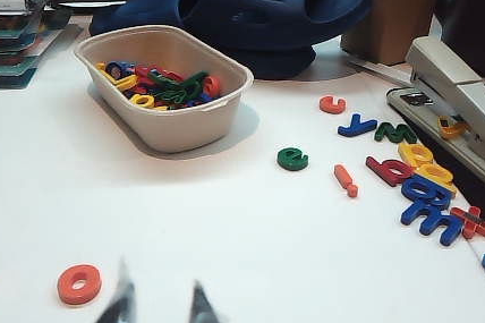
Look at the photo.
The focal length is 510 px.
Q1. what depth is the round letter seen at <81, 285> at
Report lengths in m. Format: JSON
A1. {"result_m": 0.301}

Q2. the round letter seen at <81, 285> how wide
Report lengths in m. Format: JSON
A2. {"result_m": 0.026}

